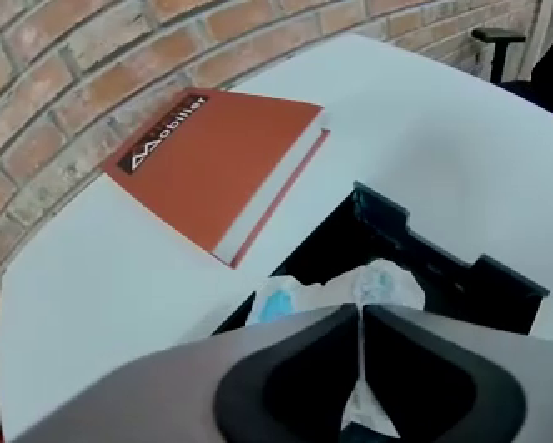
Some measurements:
Q: Taking depth into account, what's the distance between the box at (x=458, y=263) and pixel (x=448, y=92)? (in centimeters)
A: 23.9 cm.
Q: need distance pixel (x=215, y=127) to pixel (x=180, y=209)
(in centimeters)
A: 10.4 cm.
Q: What is the true 3D distance from pixel (x=383, y=164) to pixel (x=187, y=223)? (in centimeters)
A: 18.4 cm.
